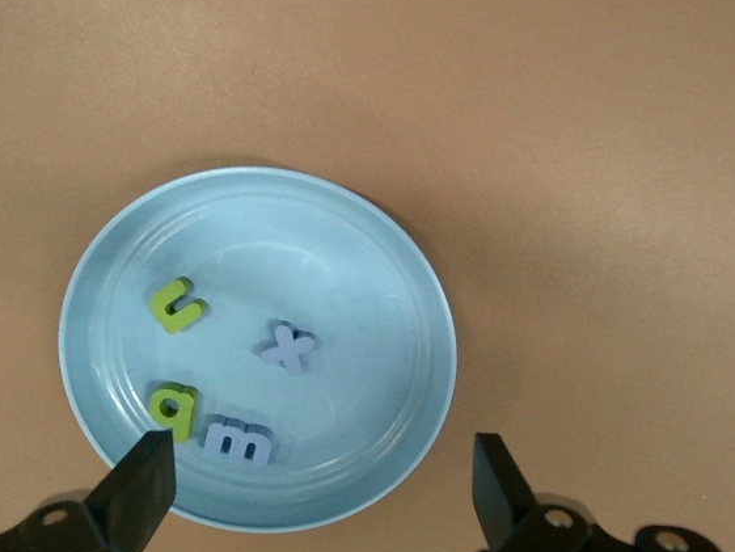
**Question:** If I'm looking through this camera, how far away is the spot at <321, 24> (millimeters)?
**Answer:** 241 mm

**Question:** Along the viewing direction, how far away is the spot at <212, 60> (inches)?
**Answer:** 9.5 in

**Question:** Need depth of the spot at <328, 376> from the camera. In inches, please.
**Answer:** 11.2 in

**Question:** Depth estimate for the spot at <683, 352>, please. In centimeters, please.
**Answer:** 29.8 cm

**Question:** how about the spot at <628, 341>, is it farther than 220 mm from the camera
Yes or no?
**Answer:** yes

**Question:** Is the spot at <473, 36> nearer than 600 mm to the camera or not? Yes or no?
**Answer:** yes

